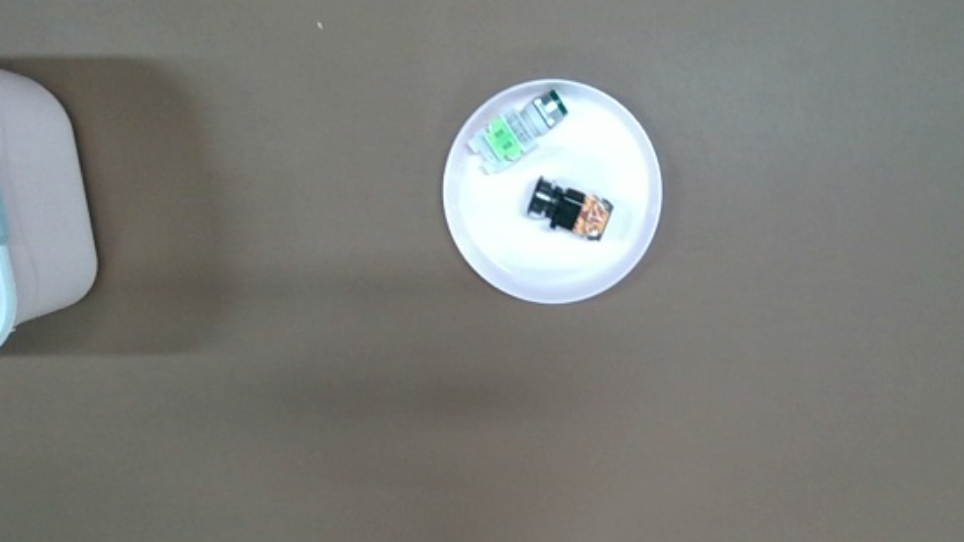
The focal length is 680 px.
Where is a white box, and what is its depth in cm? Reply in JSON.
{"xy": [42, 232], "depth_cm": 52.1}
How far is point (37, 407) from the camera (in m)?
0.648
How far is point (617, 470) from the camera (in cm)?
65.0
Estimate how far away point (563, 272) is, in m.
0.603
